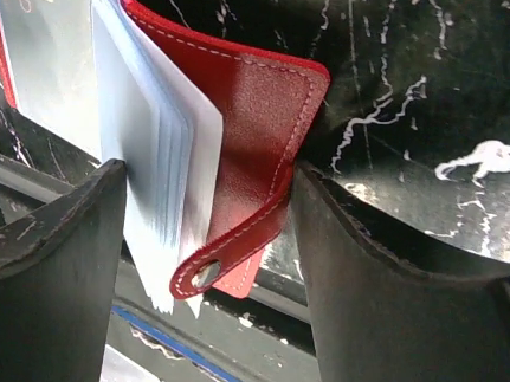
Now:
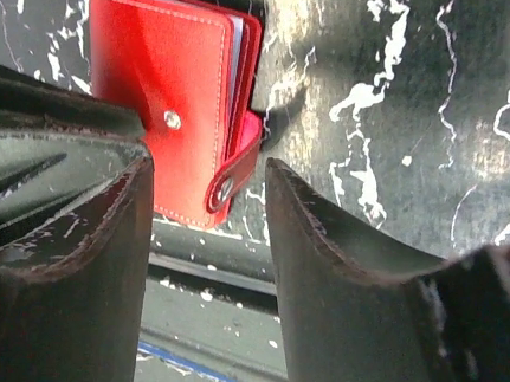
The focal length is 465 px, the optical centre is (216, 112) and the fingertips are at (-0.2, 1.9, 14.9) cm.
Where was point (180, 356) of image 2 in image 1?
[215, 364]
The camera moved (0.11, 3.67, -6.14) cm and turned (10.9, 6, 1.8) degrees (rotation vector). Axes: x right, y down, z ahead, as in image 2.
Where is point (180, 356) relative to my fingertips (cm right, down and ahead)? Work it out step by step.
Same point in image 1: (215, 364)
Lens distortion: small
Without the rotation = (215, 364) rotated by (-10.9, -6, -1.8) degrees = (173, 496)
Shift in y = 496 - 356 = 140 px
Pixels from centre = 496 - 112 = 384 px
Depth = (focal length · move down - pixels from centre · move ahead) / shift = (465 · 3.67 - 384 · (-6.14)) / 140 = (1706.55 - (-2357.76)) / 140 = 4064.31 / 140 = 29.0 cm
Right of the camera = (x - centre x) · depth / focal length = (180 - 216) · 29.0 / 465 = -2.2 cm
Down from the camera = (y - centre y) · depth / focal length = (356 - 112) · 29.0 / 465 = 15.2 cm
Offset = (right, down, depth) - fingertips = (-2.2, 15.2, 29.0) - (-0.2, 1.9, 14.9) = (-2.0, 13.3, 14.1) cm
Would the fingertips close on that exact spot? no
